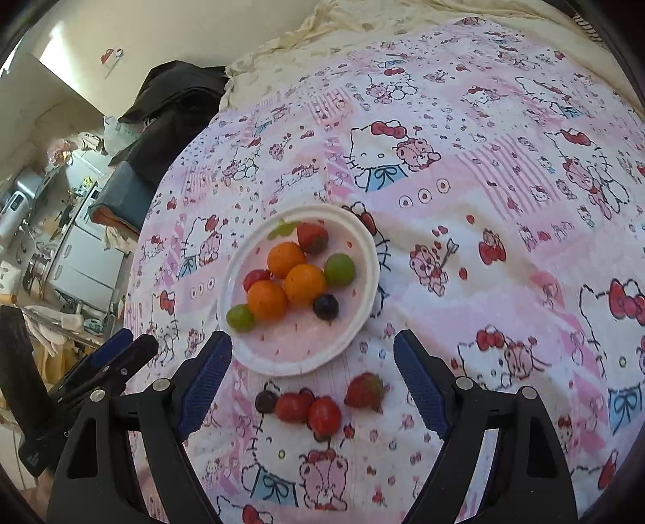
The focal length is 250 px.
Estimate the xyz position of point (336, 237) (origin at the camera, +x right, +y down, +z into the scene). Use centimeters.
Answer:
(2.7, -3.4, 27.5)

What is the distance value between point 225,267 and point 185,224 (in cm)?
18.4

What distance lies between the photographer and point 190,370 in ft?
0.263

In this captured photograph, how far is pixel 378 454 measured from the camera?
0.484 ft

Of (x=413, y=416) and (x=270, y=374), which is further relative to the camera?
(x=270, y=374)

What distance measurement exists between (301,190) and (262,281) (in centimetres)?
13.8

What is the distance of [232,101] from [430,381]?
3.313ft

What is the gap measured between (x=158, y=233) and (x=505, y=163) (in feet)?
1.920

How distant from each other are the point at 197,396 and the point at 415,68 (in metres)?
0.551

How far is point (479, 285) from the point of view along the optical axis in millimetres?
174

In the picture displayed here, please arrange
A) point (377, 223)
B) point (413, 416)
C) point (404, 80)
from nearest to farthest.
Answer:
point (413, 416) → point (377, 223) → point (404, 80)

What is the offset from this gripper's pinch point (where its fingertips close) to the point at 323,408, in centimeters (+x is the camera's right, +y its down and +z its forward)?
(0.8, 8.1, 5.5)

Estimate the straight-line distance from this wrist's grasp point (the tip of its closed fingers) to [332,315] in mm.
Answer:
106

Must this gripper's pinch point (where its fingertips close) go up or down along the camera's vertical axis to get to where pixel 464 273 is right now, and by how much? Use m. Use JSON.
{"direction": "up", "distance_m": 0.032}

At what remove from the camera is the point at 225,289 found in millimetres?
301

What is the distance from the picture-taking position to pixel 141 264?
1.383 feet

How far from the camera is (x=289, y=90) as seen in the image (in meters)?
0.586

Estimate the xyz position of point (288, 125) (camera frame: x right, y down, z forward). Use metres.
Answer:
(-0.049, -0.285, 0.437)

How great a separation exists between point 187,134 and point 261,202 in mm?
750

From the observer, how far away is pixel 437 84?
284 mm

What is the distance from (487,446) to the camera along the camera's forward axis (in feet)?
0.352

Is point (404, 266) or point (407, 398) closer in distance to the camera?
point (407, 398)

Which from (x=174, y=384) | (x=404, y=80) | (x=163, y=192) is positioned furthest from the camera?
(x=163, y=192)

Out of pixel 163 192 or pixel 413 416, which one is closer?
pixel 413 416

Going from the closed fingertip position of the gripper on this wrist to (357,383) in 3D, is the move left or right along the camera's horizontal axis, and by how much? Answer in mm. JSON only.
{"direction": "right", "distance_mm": 34}

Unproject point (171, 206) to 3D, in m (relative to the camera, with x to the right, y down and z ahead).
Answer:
(-0.305, -0.133, 0.465)

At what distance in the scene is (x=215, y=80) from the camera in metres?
0.941
